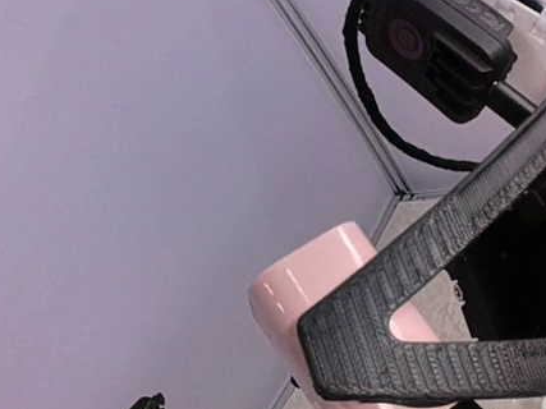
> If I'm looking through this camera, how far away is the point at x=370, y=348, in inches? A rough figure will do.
Maybe 3 inches.
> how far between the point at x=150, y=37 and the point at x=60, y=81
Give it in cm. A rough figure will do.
Approximately 17 centimetres.
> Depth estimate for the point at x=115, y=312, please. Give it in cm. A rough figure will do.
63 centimetres from the camera.
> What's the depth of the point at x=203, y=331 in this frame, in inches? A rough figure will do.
It's about 28 inches away.
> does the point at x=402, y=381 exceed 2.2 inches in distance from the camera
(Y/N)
Y
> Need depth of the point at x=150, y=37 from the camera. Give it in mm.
Close to 697 millimetres.
